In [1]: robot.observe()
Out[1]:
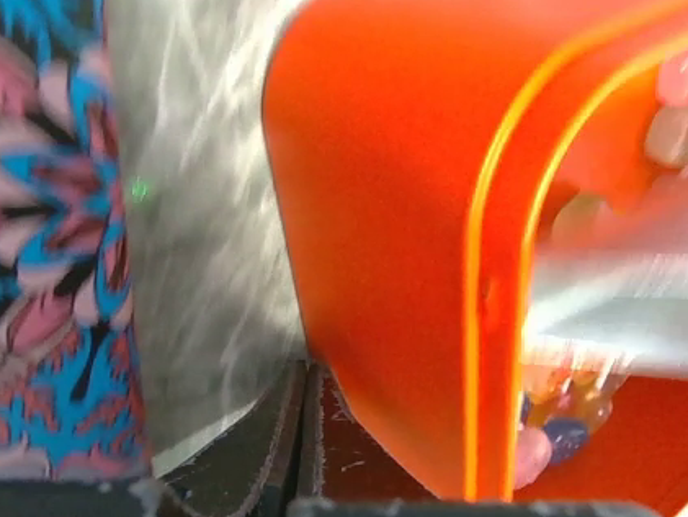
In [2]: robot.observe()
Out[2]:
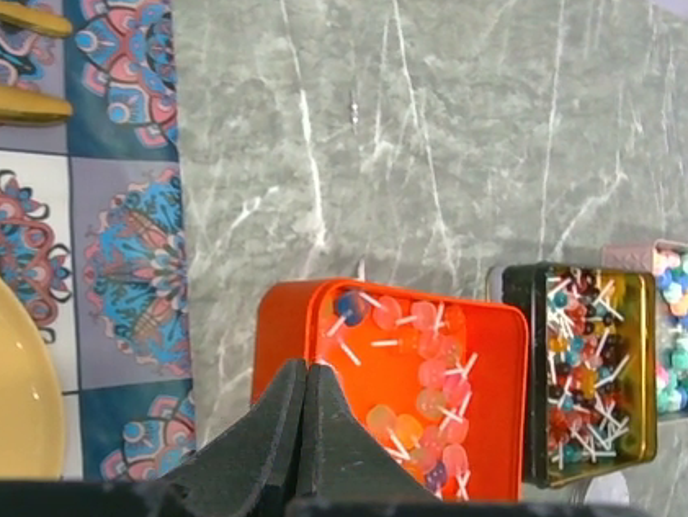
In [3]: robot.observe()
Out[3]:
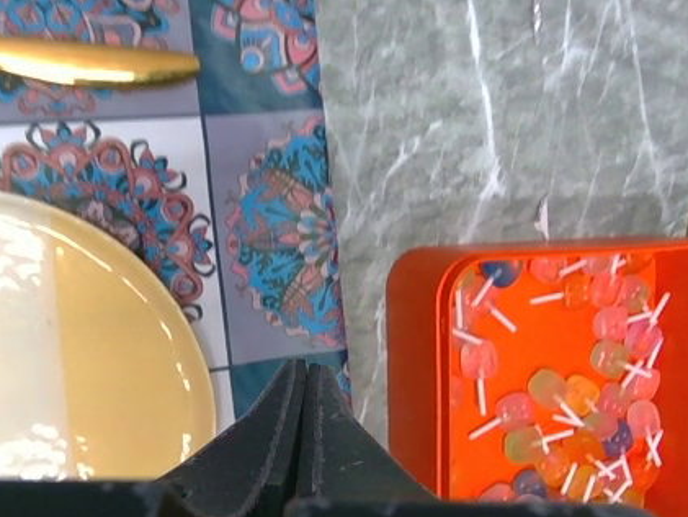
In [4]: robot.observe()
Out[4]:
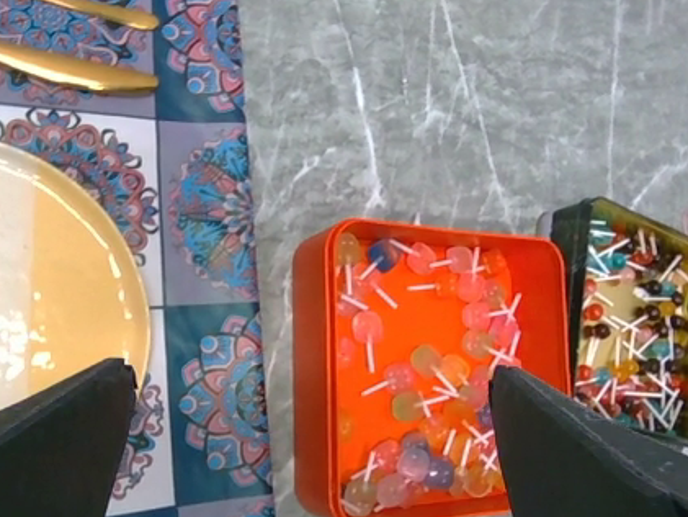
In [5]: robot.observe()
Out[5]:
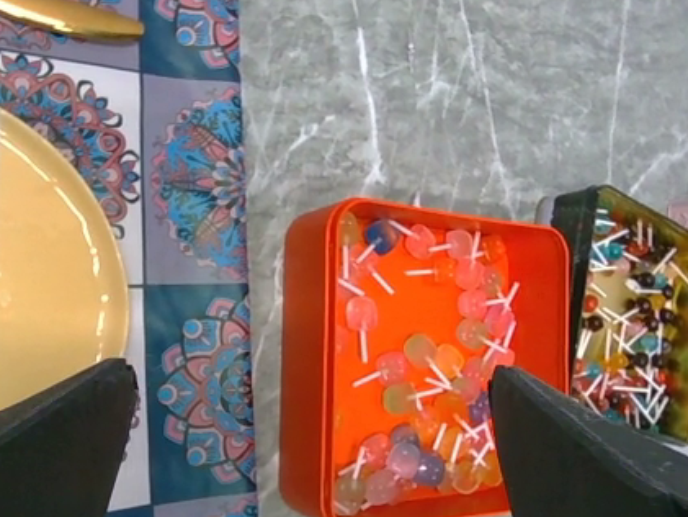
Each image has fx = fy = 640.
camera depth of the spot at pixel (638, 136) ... 582 mm
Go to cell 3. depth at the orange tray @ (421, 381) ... 300 mm
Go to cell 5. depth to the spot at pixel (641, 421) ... 515 mm
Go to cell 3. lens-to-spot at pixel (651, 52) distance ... 386 mm
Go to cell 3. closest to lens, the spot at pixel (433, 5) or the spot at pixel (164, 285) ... the spot at pixel (164, 285)
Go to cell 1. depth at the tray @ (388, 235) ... 103 mm
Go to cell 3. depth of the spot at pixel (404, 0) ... 325 mm
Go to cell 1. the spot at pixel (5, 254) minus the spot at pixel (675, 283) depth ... -41 mm
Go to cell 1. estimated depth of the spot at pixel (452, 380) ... 108 mm
